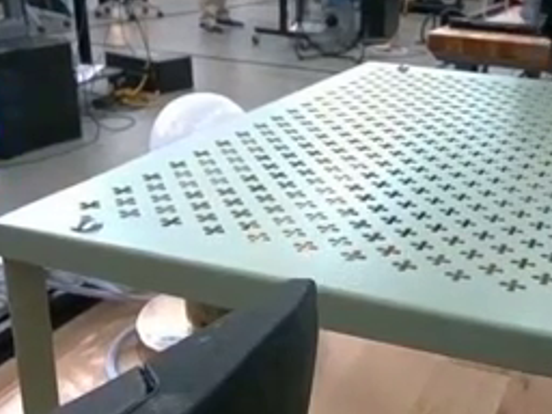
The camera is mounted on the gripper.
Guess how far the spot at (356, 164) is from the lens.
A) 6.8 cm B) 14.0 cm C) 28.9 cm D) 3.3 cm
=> C
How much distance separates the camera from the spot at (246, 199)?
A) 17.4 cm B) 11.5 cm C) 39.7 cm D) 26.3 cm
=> D
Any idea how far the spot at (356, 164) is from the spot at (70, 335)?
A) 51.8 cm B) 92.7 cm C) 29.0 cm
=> C
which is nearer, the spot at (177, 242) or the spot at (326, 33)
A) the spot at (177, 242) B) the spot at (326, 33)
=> A
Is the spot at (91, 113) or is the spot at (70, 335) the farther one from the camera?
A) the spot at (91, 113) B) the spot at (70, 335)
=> A
